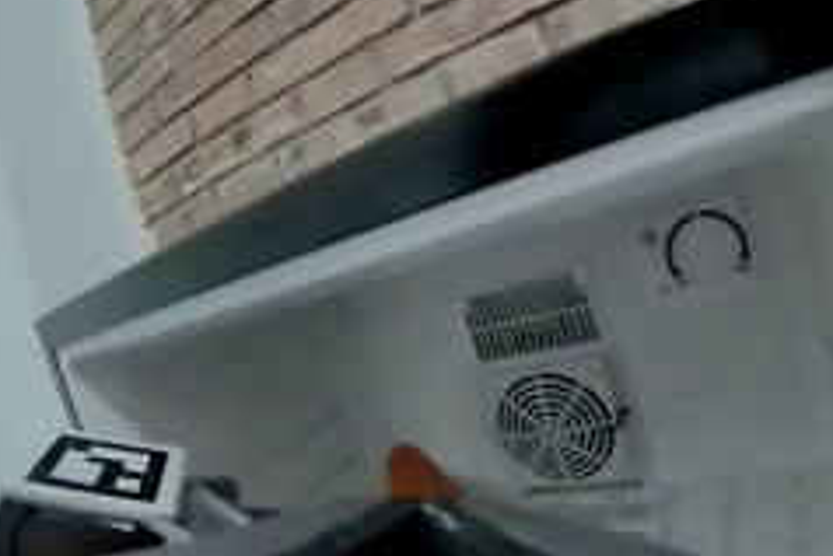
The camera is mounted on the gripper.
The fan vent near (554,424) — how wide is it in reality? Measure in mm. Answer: ~85 millimeters
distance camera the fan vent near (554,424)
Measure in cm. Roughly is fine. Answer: ~33 centimeters
